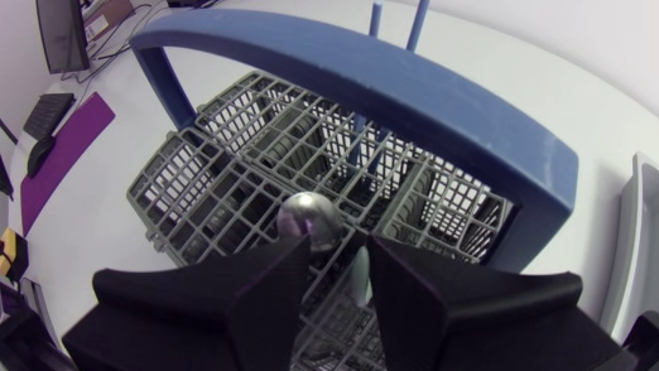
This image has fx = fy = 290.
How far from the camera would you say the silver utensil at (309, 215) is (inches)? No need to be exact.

4

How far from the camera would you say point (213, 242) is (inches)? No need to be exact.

6

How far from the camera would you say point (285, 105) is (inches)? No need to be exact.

8

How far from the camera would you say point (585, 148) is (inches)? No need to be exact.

11

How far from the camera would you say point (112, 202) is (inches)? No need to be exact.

13

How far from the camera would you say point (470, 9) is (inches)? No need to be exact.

18

